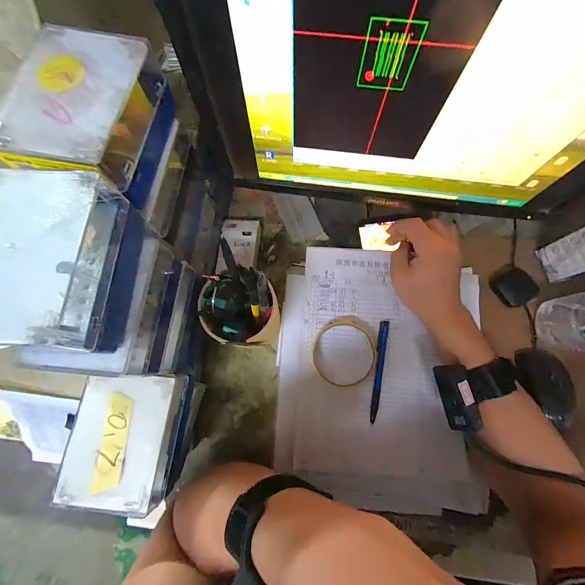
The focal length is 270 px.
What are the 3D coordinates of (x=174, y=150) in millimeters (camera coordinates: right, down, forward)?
(-105, -127, 241)

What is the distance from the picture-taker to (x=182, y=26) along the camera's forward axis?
0.688ft

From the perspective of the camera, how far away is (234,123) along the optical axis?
29.0 centimetres

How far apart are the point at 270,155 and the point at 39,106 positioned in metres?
0.208

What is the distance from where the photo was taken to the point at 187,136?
0.263 metres

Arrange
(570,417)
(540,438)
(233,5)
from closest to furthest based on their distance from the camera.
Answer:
(233,5) < (540,438) < (570,417)

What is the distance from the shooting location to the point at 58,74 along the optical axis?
182 mm

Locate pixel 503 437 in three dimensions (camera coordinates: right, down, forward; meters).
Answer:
(0.231, 0.159, 0.296)

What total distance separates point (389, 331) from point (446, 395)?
102 millimetres

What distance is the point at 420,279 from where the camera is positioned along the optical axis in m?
0.332

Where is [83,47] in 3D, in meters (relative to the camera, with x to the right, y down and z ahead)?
(-0.146, -0.171, 0.188)

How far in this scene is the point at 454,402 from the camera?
300 millimetres

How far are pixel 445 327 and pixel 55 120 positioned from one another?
402 millimetres

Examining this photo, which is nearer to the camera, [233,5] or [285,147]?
[233,5]

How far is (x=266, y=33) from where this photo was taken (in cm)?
20.8

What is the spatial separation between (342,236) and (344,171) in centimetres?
11.1

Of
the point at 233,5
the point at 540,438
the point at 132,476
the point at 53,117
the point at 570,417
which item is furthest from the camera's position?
the point at 570,417

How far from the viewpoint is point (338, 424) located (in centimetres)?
34.8

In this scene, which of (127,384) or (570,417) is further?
(570,417)

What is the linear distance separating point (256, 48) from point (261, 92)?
3.5cm

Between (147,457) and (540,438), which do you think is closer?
(147,457)

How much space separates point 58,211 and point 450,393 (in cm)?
38.0

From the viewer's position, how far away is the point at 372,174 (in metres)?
0.331
